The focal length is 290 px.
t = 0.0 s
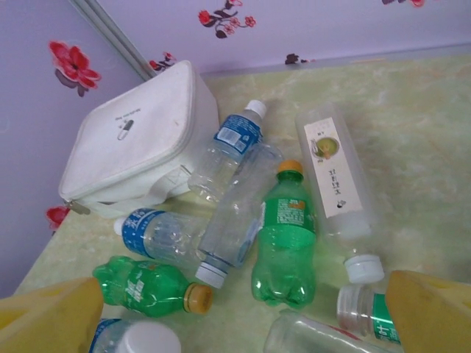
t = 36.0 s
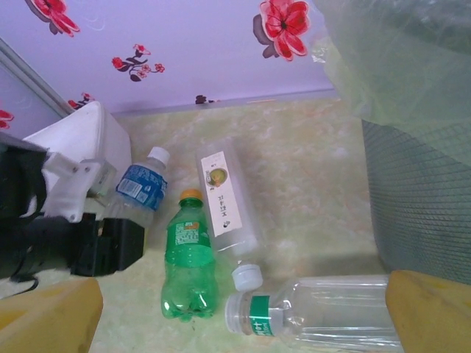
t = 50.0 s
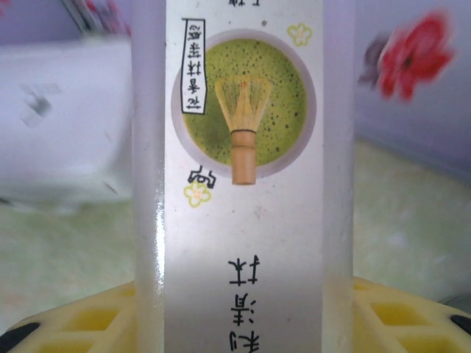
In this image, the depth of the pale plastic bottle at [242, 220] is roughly 7.1cm.
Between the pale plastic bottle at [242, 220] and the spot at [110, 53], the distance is 42.0cm.
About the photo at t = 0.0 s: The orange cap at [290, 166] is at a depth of 33.7cm.
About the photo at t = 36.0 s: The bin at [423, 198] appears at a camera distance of 14.0cm.
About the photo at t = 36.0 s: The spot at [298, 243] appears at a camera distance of 33.8cm.
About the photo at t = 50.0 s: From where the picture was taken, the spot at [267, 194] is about 7.1cm away.
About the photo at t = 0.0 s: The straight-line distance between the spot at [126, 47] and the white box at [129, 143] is 37.3cm.
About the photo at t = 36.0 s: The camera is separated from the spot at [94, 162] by 32.0cm.
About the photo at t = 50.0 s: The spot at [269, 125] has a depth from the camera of 7.2cm.
